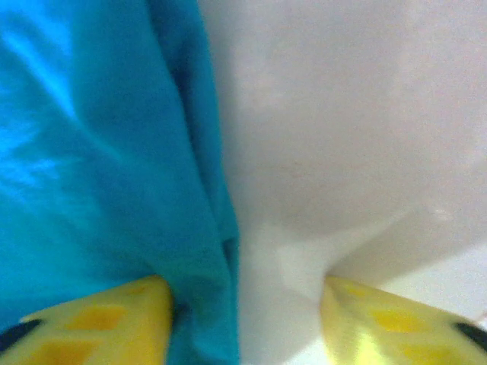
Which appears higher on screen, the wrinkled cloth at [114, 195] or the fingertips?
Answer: the wrinkled cloth at [114, 195]
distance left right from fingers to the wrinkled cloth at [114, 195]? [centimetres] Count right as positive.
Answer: -3.5
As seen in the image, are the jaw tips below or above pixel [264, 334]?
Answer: above
